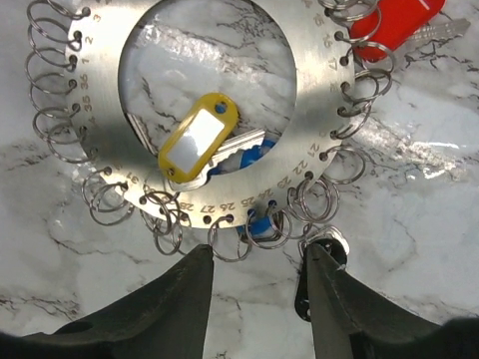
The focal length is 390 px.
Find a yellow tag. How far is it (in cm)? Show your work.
Position in the image: (210, 121)
Endpoints: (167, 177), (228, 98)
Apparent span = √((228 - 167)² + (177 - 98)²) = 100 px
True span ≈ 4.8 cm
Depth = focal length × true span / apparent span = 390 × 4.8 / 100 = 18.7 cm
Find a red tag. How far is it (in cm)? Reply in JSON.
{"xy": [416, 0], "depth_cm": 17.8}
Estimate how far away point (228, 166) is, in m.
0.20
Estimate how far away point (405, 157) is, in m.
0.20
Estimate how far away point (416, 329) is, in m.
0.07
